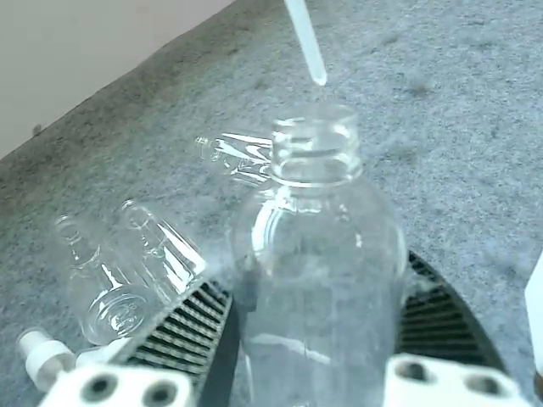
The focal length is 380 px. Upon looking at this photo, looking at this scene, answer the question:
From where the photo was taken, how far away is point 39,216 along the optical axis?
0.334m

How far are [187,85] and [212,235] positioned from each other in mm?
242

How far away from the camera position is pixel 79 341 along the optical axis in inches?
9.26

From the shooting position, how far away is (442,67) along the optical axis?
354mm

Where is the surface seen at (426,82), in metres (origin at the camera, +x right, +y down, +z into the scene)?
(0.139, -0.107, 0.343)

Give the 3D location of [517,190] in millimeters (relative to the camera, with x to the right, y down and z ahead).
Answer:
(154, -8, 240)

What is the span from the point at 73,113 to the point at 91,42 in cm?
9.0

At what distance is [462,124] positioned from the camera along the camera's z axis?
11.61 inches

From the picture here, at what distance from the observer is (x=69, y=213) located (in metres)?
0.328

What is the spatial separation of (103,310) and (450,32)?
0.409 meters

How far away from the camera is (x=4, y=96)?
40.9cm

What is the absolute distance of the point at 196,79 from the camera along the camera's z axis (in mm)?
451

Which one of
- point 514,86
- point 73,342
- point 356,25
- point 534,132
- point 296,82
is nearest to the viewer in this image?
point 73,342

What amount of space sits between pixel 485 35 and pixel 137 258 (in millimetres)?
382

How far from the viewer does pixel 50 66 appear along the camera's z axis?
436 millimetres

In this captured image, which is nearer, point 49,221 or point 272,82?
point 49,221

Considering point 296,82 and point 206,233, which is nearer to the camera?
point 206,233

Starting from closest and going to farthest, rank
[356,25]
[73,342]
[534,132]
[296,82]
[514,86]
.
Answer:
[73,342], [534,132], [514,86], [296,82], [356,25]

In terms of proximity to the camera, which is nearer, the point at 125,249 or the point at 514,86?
the point at 125,249

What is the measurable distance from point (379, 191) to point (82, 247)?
0.225 metres

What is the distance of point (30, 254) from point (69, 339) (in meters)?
0.100

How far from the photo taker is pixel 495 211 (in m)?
0.234

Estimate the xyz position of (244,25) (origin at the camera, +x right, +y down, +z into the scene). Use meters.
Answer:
(-0.036, -0.247, 0.534)
